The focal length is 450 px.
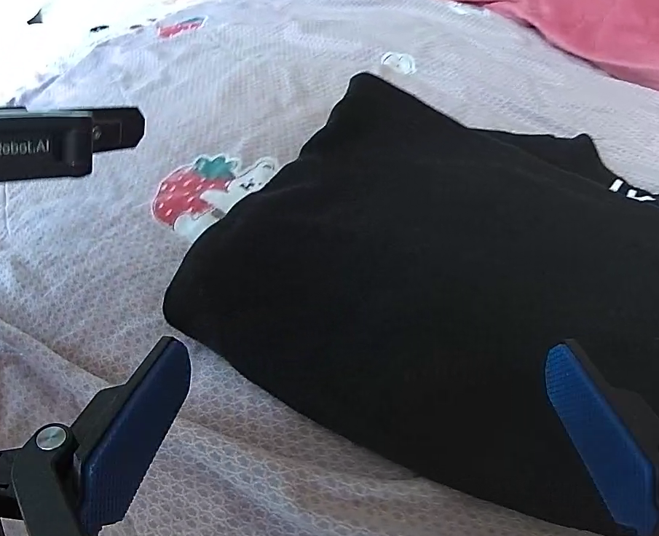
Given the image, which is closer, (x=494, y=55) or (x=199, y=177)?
(x=199, y=177)

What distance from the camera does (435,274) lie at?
19.5cm

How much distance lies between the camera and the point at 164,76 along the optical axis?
36.8 cm

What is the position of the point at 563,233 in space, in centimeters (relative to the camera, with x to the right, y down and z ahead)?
(12.3, -1.6, 21.3)

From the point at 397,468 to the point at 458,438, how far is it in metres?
0.026

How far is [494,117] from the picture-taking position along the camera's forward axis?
12.56 inches

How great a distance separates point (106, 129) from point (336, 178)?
0.129m

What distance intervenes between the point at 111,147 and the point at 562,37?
489mm

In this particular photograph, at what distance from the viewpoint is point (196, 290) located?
18.7 cm

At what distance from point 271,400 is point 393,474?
5.6 cm

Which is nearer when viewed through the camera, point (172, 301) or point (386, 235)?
point (172, 301)

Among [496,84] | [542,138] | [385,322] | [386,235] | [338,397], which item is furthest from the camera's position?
[496,84]

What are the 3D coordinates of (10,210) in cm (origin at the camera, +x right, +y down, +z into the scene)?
(-22.5, -3.2, 25.3)

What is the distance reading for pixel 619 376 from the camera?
0.527 feet

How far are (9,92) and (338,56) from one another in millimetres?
381

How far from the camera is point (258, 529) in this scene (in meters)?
0.138

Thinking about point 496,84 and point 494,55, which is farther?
point 494,55

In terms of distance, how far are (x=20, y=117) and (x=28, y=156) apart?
0.48 inches

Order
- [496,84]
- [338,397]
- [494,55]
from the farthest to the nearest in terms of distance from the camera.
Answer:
[494,55], [496,84], [338,397]

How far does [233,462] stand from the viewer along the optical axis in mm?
139

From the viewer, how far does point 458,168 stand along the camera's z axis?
0.785 ft

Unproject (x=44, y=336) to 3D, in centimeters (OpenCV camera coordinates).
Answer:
(-14.3, 3.7, 19.0)

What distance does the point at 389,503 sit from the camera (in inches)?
5.52
